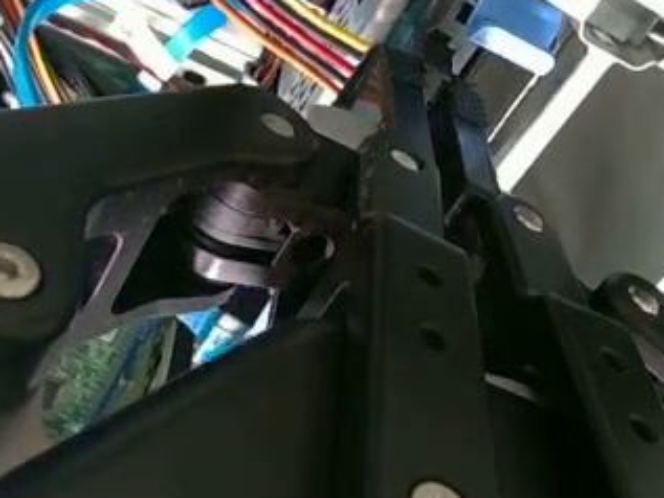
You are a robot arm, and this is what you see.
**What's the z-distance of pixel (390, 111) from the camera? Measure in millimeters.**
That's 132 millimeters.

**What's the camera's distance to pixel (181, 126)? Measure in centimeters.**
Roughly 10.0 centimeters.

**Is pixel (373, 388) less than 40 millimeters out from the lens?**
nope

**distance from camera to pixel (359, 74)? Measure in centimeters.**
Estimated at 14.6 centimeters.

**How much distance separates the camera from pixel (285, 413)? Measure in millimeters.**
76 millimeters, roughly.

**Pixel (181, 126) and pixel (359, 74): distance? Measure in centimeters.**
About 5.4 centimeters apart.

